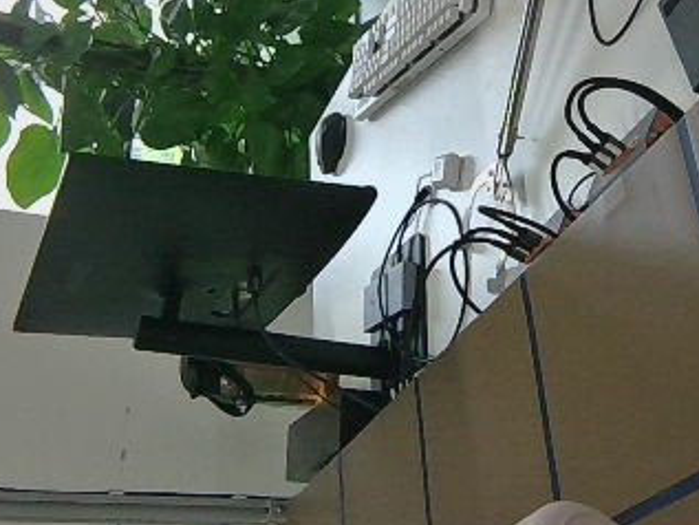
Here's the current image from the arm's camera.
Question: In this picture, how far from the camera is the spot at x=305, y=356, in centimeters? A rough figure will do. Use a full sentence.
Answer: The distance from the camera to the spot at x=305, y=356 comes out to 129 centimetres.

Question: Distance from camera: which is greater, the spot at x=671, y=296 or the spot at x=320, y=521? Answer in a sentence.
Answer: As for the spot at x=671, y=296 and the spot at x=320, y=521, the farther away is the spot at x=320, y=521.

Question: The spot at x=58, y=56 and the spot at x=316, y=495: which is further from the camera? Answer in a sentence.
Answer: Seen from the camera, of the spot at x=58, y=56 and the spot at x=316, y=495 the further one is the spot at x=58, y=56.

